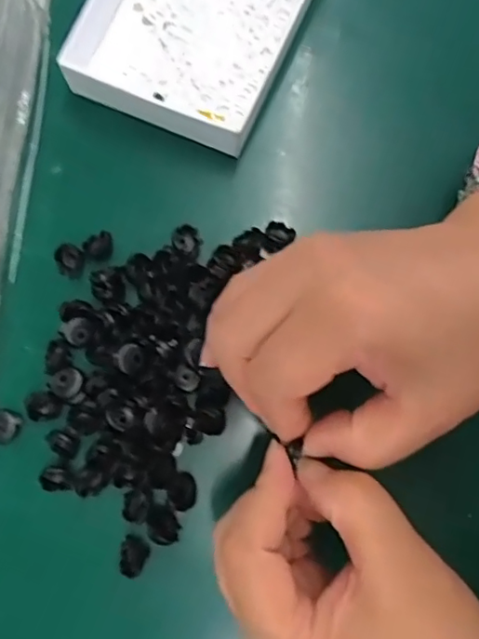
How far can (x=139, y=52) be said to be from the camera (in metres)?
0.295

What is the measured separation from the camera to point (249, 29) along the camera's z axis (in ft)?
0.974

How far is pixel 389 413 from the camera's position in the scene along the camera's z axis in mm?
185

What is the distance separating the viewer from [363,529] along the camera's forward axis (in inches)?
7.09

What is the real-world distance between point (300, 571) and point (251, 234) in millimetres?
154

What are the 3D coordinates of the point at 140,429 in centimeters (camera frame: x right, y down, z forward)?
(-4.7, 5.0, 25.5)

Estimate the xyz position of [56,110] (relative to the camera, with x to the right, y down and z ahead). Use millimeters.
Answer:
(-99, -112, 288)

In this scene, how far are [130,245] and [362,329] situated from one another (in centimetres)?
17.3

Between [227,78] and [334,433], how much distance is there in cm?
19.8

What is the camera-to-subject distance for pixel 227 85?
0.956ft

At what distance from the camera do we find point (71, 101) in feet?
0.956

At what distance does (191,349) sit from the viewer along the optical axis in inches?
10.33

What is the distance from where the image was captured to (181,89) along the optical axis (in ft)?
0.951

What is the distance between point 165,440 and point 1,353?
0.094 metres

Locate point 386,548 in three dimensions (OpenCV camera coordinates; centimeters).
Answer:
(4.6, 7.2, 17.8)

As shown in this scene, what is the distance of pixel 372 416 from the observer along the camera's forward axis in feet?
0.615
